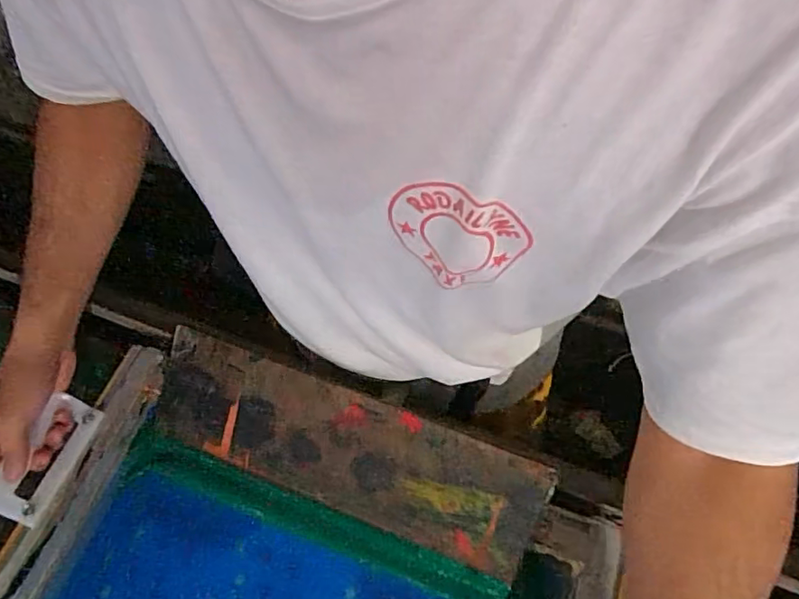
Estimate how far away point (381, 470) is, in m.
0.52
